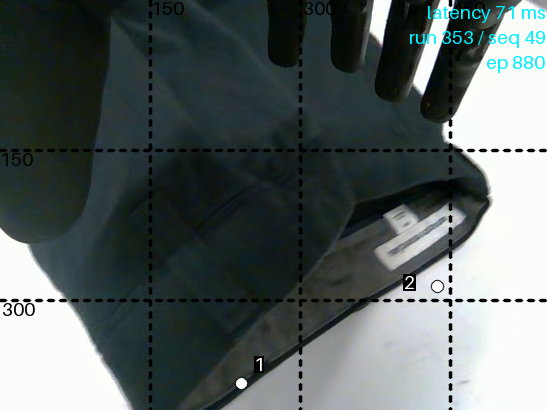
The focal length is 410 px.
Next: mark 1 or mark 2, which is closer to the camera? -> mark 1
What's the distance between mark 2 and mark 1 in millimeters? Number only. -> 136
